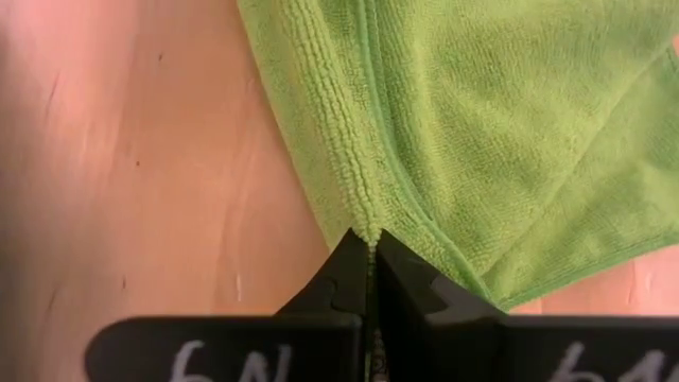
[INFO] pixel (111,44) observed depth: 139 millimetres.
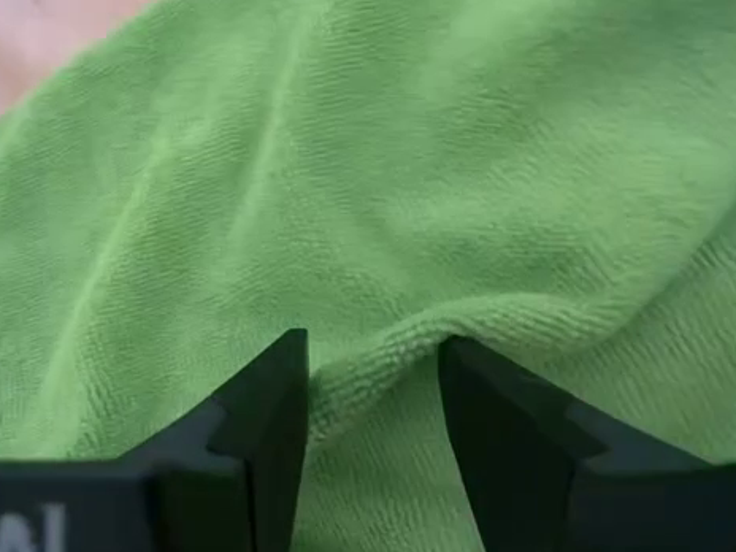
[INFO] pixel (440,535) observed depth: 117 millimetres.
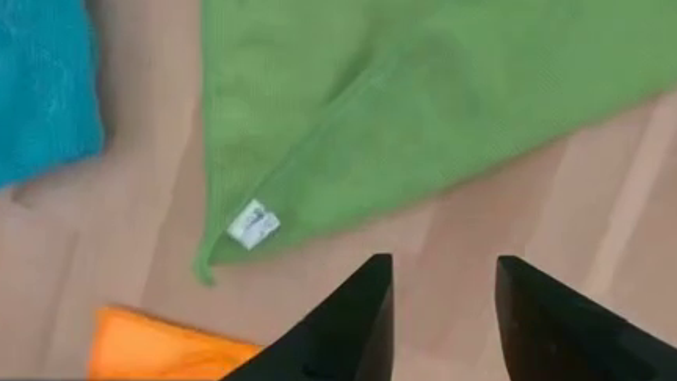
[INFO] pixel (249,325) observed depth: 280 millimetres.
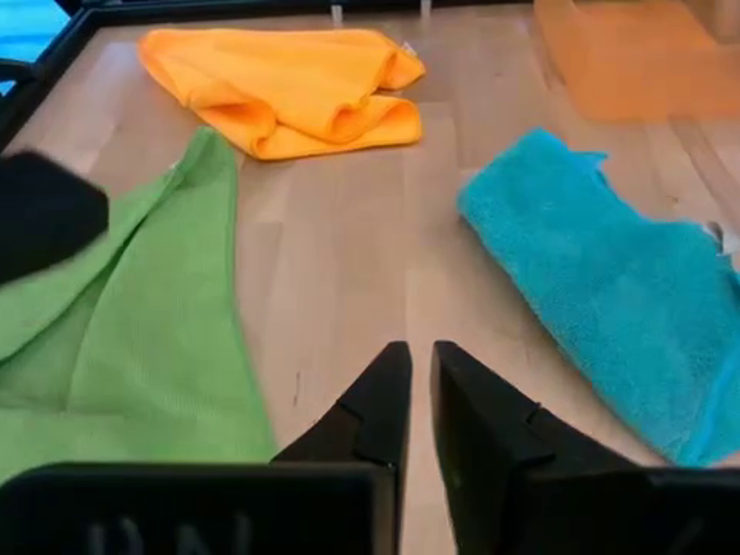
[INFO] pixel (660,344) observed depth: 274 millimetres.
